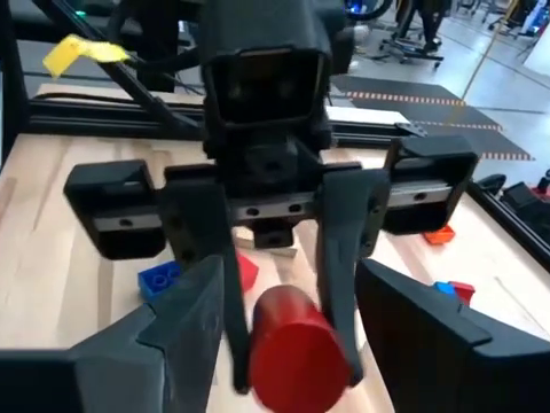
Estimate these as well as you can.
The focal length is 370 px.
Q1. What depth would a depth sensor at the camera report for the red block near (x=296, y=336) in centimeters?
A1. 10.8 cm

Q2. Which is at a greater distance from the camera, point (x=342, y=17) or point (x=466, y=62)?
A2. point (x=466, y=62)

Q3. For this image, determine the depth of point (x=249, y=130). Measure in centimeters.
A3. 17.1 cm

